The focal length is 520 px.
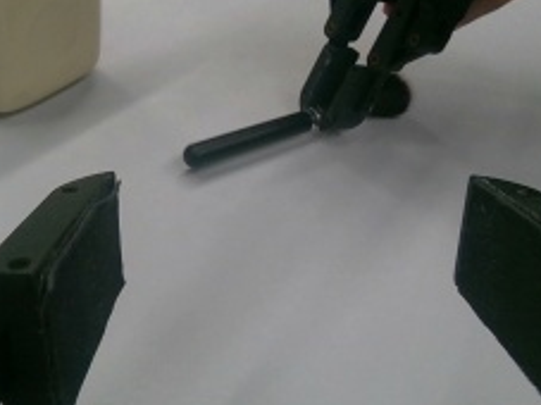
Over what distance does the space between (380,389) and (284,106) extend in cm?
17.3

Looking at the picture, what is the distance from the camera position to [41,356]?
2.83 inches

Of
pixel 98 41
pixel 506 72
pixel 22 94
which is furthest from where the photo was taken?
pixel 506 72

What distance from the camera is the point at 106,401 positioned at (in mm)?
169

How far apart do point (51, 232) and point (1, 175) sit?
0.169 meters

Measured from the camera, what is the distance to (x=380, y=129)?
31.1 centimetres

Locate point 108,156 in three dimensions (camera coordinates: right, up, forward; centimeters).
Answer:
(-7.9, 2.3, 24.7)

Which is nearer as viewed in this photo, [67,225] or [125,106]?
[67,225]

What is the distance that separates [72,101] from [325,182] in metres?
0.140

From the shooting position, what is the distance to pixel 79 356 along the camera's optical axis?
0.274 feet

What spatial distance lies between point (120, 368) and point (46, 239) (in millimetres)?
114

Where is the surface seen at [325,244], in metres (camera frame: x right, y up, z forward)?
(0.025, -0.019, 0.240)

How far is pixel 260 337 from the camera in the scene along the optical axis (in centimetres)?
19.9

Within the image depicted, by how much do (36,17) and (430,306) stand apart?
216 millimetres

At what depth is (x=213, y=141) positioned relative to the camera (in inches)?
9.69

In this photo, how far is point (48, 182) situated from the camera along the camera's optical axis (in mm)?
228

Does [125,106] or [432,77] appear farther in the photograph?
[432,77]

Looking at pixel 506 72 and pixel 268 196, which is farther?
pixel 506 72

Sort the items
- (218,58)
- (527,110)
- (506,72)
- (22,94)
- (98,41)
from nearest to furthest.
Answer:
(22,94)
(98,41)
(218,58)
(527,110)
(506,72)

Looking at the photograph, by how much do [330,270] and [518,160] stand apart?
16.3cm

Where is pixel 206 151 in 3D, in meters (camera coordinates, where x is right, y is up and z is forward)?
(-0.030, 0.024, 0.242)

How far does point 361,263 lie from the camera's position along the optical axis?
0.236 meters

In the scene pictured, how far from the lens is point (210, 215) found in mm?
236
